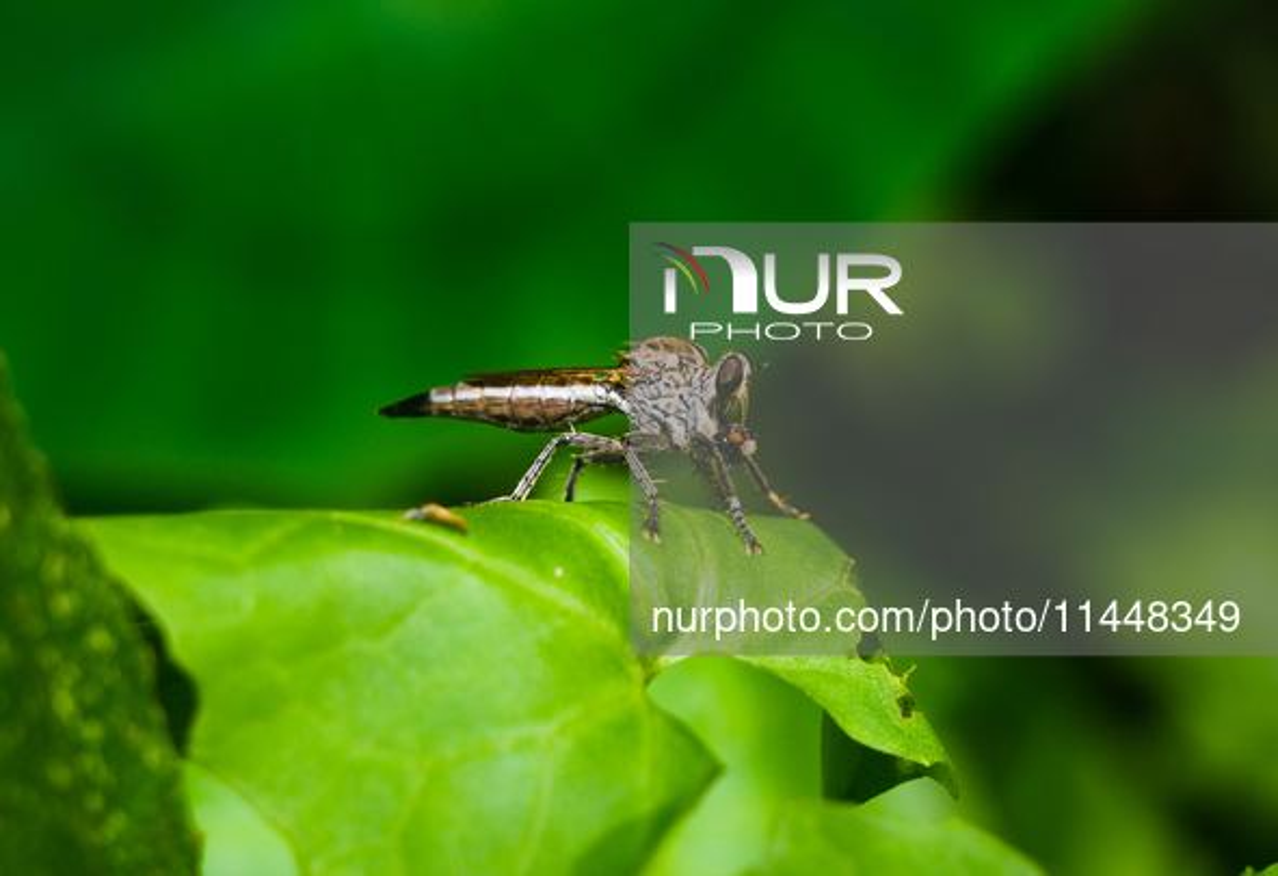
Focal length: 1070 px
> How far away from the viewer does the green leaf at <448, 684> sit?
About 2.3 inches
